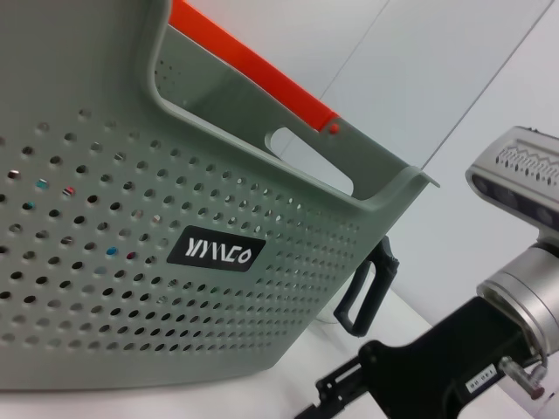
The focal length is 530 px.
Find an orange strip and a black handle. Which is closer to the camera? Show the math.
Orange strip: at (187, 19), depth ≈ 45.8 cm
Black handle: at (381, 257), depth ≈ 54.1 cm
Depths: 45.8 < 54.1
Answer: orange strip
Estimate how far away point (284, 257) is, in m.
0.305
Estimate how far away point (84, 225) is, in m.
0.208
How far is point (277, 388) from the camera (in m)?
0.403
